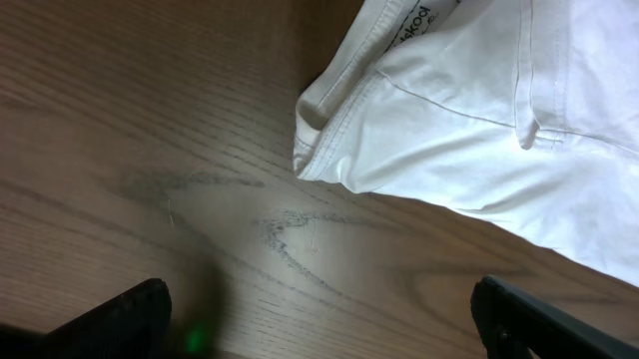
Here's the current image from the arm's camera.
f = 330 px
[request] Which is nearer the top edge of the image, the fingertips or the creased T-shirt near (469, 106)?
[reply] The creased T-shirt near (469, 106) is nearer the top of the image than the fingertips.
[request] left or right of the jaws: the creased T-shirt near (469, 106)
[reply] For alignment with the creased T-shirt, the direction of travel is right.
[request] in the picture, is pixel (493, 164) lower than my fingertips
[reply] No.
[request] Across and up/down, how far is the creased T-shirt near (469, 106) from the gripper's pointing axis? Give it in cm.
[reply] The in-plane displacement from the gripper axis to the creased T-shirt near (469, 106) amounts to 9.2 centimetres right and 2.5 centimetres up.
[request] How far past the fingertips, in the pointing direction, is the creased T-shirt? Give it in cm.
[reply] The approach depth from the fingertips to the creased T-shirt is about 12.7 centimetres.
